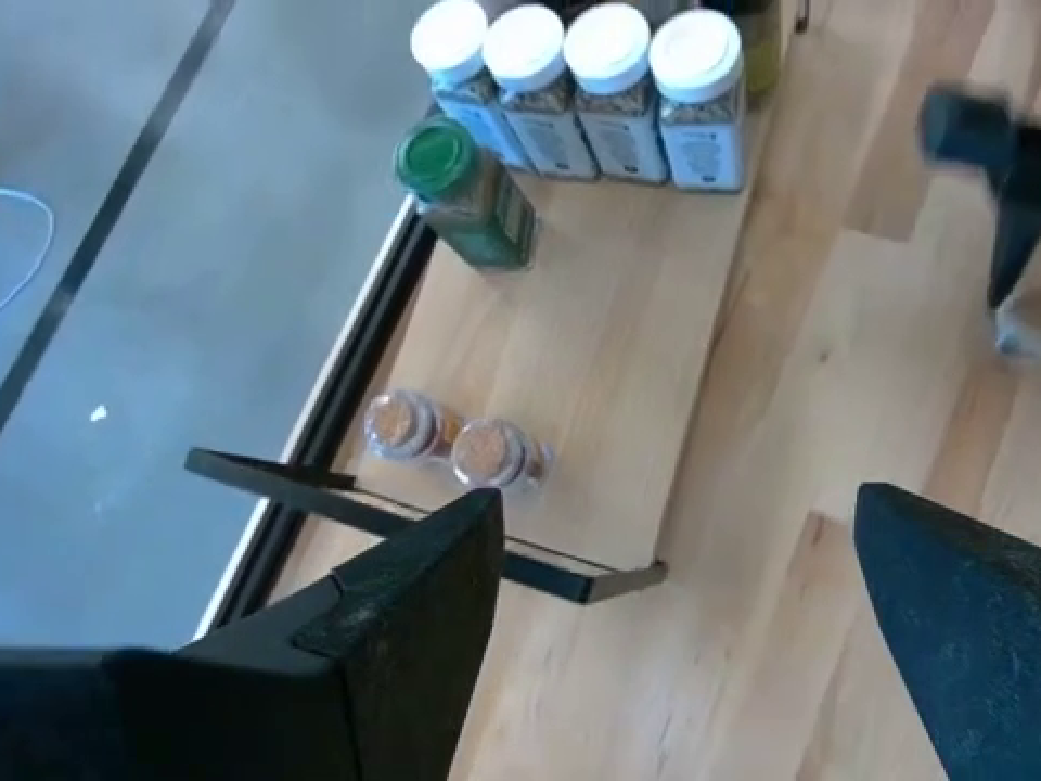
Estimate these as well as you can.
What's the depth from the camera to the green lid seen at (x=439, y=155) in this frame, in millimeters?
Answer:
Close to 356 millimeters.
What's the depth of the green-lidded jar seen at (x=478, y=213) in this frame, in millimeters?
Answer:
Close to 379 millimeters.
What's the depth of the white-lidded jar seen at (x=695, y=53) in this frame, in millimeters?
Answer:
Close to 307 millimeters.
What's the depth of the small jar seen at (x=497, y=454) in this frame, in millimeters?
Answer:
Close to 379 millimeters.
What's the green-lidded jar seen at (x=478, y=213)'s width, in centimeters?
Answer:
Maybe 5.0 centimeters.
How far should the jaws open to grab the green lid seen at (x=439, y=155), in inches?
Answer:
The green lid seen at (x=439, y=155): about 1.6 inches.
